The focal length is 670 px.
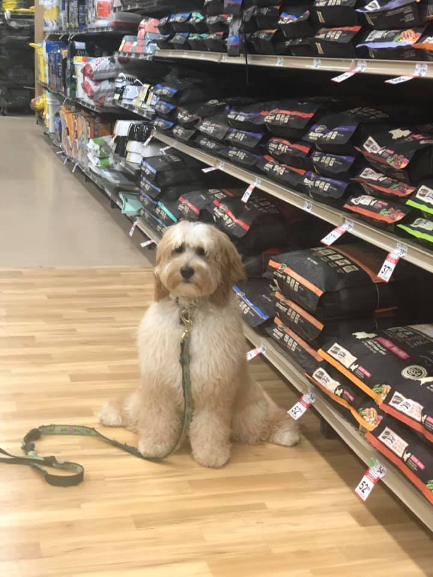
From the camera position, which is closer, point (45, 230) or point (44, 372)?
point (44, 372)

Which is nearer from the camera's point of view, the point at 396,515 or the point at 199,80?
the point at 396,515

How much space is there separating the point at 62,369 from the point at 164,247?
1131 millimetres

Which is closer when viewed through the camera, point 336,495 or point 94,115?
point 336,495

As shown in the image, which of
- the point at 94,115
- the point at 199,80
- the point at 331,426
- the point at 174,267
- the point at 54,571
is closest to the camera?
the point at 54,571

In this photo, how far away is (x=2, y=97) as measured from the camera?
13.0 m

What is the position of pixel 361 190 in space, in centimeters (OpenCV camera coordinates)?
(53, -36, 247)

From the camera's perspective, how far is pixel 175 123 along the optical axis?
4.46 m

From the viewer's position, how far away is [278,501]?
7.55 ft

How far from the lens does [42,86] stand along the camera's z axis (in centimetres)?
1138

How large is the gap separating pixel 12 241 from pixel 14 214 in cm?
85

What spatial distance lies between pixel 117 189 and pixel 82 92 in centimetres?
167

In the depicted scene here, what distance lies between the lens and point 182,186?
4.55 metres

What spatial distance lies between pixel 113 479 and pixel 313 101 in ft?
5.88

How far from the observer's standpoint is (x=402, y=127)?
228 centimetres

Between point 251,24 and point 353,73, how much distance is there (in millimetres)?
1019

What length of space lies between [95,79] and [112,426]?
4.23m

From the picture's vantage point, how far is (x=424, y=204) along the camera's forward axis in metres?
2.02

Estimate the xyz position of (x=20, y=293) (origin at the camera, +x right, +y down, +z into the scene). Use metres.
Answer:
(-1.21, 0.03, 4.12)

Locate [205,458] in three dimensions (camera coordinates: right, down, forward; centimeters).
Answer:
(-4, 62, 246)

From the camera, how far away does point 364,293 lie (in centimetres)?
255

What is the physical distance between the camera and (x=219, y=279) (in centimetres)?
237

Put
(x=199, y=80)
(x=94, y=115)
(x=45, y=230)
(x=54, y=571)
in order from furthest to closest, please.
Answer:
(x=94, y=115) > (x=45, y=230) > (x=199, y=80) > (x=54, y=571)
